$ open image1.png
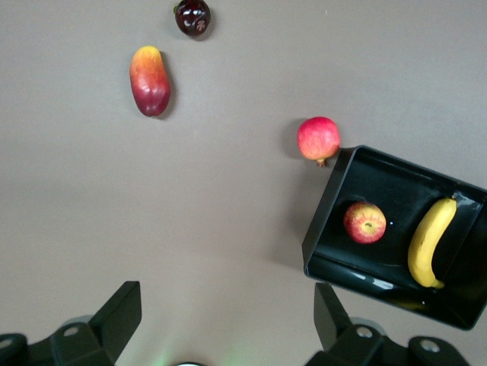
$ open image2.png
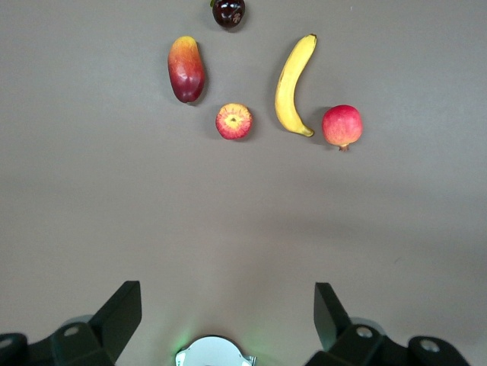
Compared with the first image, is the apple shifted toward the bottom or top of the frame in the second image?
Top.
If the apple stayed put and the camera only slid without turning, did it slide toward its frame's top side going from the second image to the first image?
Yes.
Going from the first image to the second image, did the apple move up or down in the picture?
Up.
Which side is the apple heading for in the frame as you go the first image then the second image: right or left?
Left.
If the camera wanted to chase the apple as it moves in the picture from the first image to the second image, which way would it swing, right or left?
Left.
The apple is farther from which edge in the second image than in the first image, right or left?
Right.
